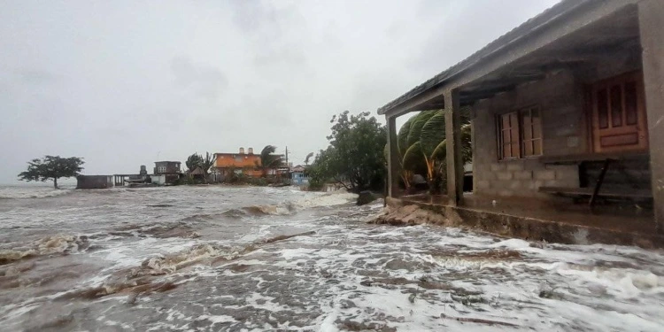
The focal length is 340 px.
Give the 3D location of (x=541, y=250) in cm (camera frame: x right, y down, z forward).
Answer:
(241, 98, 395)

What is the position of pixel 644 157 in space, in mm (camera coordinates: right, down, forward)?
(4353, -123, 4766)

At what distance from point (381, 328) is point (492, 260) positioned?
2.02 m

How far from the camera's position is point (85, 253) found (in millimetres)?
6508

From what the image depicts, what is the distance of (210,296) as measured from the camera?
3463 mm

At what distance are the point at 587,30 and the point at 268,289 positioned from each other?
14.8 feet

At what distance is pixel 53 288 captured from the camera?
423 centimetres

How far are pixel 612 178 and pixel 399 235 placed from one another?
3.48 m

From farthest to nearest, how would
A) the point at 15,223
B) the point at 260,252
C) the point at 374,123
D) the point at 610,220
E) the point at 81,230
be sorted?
the point at 374,123
the point at 15,223
the point at 81,230
the point at 260,252
the point at 610,220

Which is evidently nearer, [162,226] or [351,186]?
[162,226]

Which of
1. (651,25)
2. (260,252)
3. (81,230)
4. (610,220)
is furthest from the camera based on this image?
(81,230)

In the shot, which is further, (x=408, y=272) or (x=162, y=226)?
(x=162, y=226)

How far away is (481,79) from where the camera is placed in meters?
5.89

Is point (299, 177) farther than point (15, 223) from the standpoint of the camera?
Yes

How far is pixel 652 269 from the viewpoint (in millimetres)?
2885

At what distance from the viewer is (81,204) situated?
18.8 m

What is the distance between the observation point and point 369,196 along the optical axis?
1667cm

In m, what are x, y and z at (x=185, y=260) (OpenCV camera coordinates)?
(-2.37, 1.53, 5.54)

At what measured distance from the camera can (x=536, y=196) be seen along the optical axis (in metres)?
6.87

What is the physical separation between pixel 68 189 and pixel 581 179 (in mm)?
49356

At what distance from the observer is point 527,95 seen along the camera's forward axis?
711 cm

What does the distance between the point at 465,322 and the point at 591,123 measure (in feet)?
17.0

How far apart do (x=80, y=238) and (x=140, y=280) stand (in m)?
4.89
